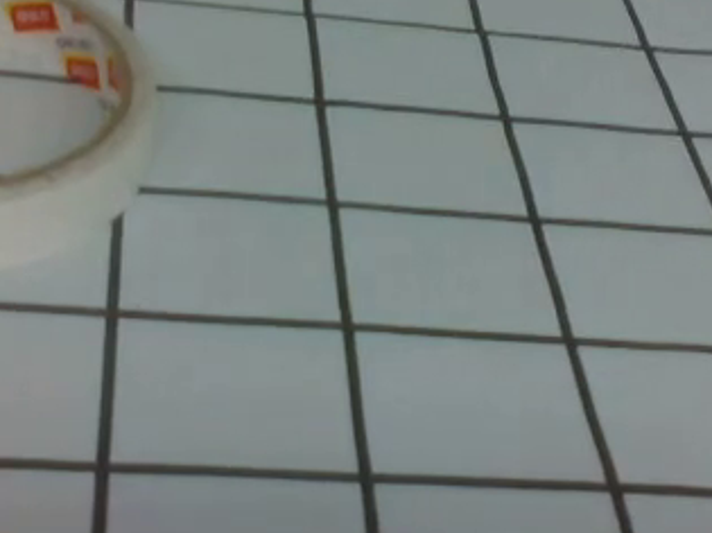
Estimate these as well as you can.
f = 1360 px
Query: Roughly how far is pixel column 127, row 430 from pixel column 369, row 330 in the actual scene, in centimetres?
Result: Roughly 5.8 centimetres in a straight line.
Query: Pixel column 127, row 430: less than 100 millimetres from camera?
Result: No
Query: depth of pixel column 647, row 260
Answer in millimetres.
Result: Looks like 320 millimetres.
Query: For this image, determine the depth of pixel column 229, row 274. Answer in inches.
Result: It's roughly 11.4 inches from the lens.
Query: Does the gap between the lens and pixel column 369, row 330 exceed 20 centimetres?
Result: Yes
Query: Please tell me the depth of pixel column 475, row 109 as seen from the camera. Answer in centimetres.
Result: Pixel column 475, row 109 sits about 35.2 centimetres away.
